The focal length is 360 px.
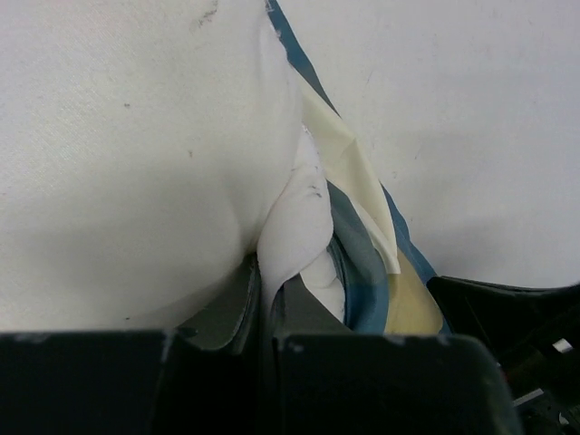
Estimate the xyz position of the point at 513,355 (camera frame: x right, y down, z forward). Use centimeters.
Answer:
(14.9, 8.6, 22.9)

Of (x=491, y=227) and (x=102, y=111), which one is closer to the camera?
(x=102, y=111)

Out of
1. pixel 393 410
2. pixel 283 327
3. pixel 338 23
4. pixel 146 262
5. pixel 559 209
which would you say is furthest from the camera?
pixel 559 209

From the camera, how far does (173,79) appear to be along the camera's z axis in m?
0.105

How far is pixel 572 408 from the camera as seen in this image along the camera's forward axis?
0.655ft

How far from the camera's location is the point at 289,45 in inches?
12.93

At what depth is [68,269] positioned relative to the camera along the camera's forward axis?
0.323 feet

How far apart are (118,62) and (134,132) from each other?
2.0cm

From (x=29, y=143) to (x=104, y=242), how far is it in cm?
3.2

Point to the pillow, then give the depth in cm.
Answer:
[119, 163], 10.0 cm

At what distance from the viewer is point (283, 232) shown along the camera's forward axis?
123 millimetres

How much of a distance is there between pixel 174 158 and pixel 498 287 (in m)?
0.250

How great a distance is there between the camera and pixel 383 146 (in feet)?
1.213

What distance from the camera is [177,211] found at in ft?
0.355

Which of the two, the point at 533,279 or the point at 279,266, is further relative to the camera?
the point at 533,279

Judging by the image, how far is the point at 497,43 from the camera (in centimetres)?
43.1

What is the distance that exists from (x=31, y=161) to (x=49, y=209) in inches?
0.52

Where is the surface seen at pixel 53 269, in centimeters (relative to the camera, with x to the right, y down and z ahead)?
(-6.4, 1.3, 9.7)
